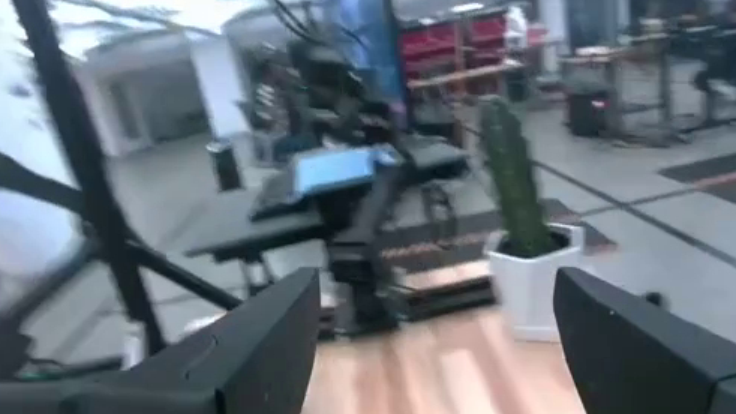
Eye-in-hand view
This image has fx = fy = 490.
real distance the spot at pixel (529, 63) to the spot at pixel (200, 123):
3.47 metres
distance from the spot at pixel (135, 149) to the spot at pixel (98, 345):
2.74 metres
dist the spot at pixel (102, 18) to the spot at pixel (666, 153):
5.48 metres
distance camera to the spot at pixel (529, 63):
5.01 metres
the spot at pixel (200, 123) distance from lens:
4.97 metres
